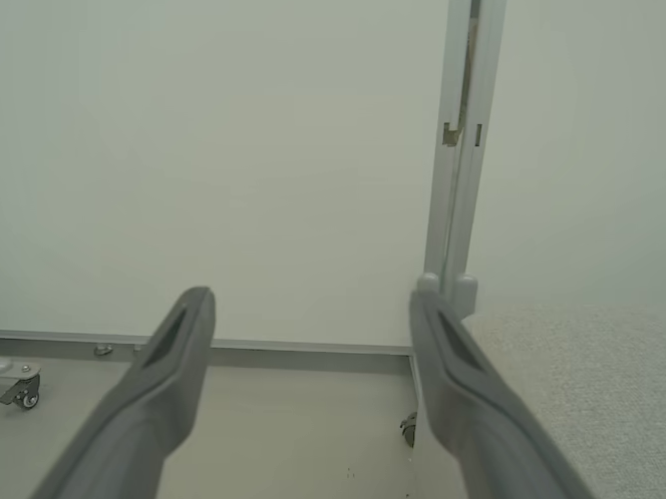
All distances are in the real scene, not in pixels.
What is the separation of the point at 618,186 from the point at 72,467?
91.4 cm

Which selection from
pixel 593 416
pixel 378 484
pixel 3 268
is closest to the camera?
pixel 593 416

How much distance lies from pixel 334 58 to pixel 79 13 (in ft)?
1.336

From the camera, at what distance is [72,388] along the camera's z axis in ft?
3.033

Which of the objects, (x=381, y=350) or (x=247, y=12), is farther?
(x=381, y=350)

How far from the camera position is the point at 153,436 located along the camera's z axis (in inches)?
2.99

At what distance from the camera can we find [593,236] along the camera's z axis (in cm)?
85.4

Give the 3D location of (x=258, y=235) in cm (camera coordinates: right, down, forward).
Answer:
(-13.5, -2.3, 87.7)

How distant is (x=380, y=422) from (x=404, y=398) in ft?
0.263

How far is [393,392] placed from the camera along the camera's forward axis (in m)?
0.937

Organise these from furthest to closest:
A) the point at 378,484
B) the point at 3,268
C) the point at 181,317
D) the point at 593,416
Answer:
the point at 3,268 > the point at 378,484 > the point at 593,416 > the point at 181,317

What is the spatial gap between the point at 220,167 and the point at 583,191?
23.55 inches

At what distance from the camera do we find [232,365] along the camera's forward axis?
1008mm

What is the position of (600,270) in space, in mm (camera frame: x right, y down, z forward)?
(456, 36, 875)

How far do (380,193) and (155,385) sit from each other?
30.77 inches

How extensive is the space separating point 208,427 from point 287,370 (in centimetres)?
21.3

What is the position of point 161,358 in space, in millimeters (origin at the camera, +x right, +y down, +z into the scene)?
(-31, 20, 88)

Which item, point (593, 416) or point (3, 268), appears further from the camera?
point (3, 268)

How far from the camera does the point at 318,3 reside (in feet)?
2.434

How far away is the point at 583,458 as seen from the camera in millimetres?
346

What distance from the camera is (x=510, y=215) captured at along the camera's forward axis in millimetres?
848

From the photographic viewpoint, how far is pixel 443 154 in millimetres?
820

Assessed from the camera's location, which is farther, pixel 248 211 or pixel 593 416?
pixel 248 211
